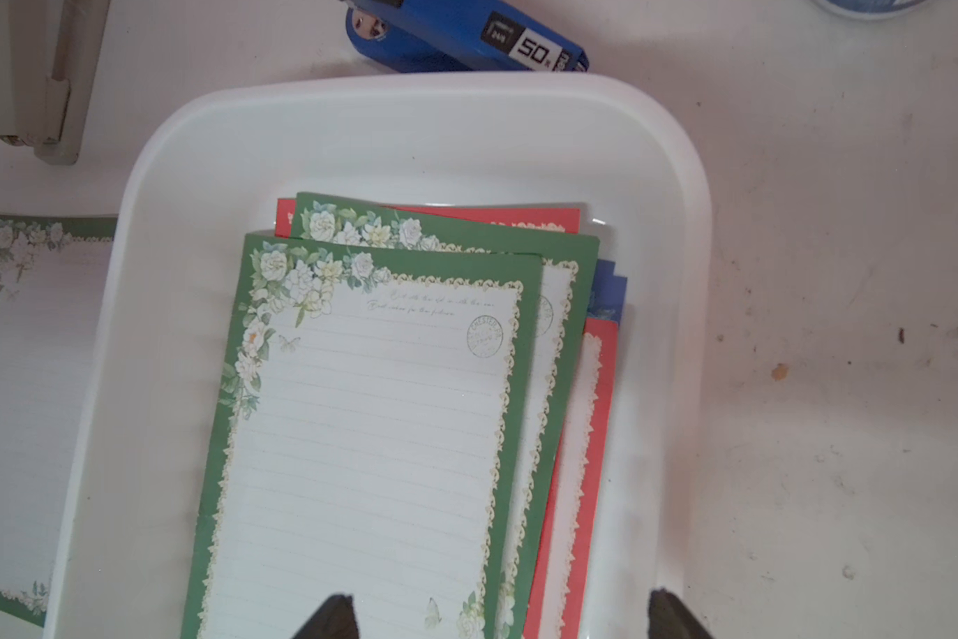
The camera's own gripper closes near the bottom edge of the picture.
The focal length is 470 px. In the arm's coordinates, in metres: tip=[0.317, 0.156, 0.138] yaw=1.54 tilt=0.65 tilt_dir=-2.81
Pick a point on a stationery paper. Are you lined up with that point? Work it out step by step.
Stationery paper: pixel (28, 340)
Going straight down, the gripper lands at: (578, 511)
Error right in the image ≈ -0.383 m
Error up in the image ≈ 0.088 m
Image right, in the arm's axes = (cos(yaw), sin(yaw)) = (cos(1.54), sin(1.54)) = (0.031, 1.000)
Image up, in the arm's axes = (-sin(yaw), cos(yaw)) = (-1.000, 0.031)
Move = error right · image right + error up · image up = -0.383 · (0.031, 1.000) + 0.088 · (-1.000, 0.031) = (-0.100, -0.380) m
Goal = tip + move = (0.317, 0.156) + (-0.100, -0.380) = (0.217, -0.224) m
Distance to move = √((-0.100)² + (-0.380)²) = 0.393 m
Lined up (within 0.02 m)? 0.393 ≥ 0.02, so no
